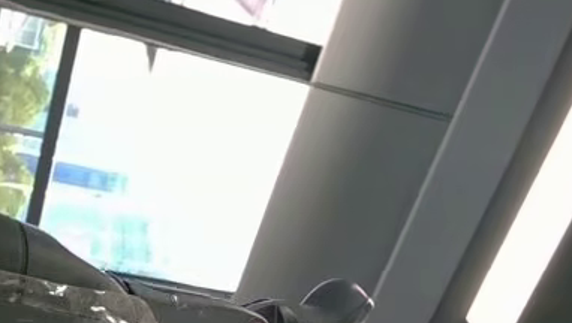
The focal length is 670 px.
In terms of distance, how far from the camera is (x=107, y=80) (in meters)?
2.864

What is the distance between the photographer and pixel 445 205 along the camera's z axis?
312.1 centimetres

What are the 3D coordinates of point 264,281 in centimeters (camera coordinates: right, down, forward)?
(-11.3, 58.8, 329.4)

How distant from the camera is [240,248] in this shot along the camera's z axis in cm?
328.6

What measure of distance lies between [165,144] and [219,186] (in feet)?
1.074

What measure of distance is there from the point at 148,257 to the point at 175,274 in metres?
0.162

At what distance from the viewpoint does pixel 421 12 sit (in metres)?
2.857

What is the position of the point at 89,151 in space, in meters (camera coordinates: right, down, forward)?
(-0.899, -0.044, 2.980)

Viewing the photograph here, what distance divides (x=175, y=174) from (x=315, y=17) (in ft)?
3.109

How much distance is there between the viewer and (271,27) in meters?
2.919

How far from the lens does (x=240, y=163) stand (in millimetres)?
3106

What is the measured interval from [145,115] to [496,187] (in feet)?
5.240

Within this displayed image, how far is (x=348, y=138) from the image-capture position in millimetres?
3057

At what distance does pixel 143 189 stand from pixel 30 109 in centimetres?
62.4

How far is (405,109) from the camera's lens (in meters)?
3.024

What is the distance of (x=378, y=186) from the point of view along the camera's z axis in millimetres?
3159

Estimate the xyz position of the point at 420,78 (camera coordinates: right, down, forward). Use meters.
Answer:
(0.573, -0.362, 2.980)

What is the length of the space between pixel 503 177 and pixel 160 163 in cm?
153.7
